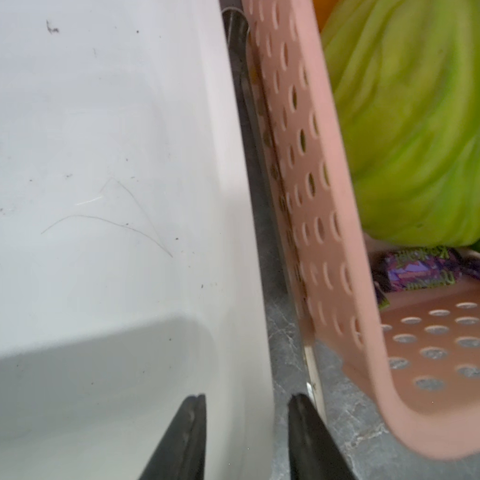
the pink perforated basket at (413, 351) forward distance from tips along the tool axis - 0.8 in
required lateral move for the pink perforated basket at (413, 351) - Right
